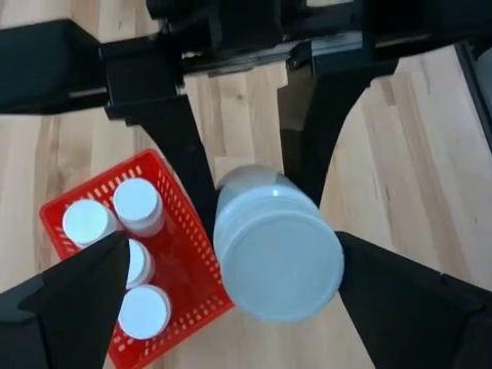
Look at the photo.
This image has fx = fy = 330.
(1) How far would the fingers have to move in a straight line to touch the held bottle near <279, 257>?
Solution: It's 0.8 inches.
